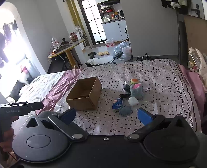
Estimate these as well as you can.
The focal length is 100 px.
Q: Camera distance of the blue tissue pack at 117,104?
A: About 475 mm.
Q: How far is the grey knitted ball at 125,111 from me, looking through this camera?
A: About 434 mm.
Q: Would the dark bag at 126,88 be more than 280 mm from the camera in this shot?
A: Yes.
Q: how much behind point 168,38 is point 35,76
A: About 779 mm.
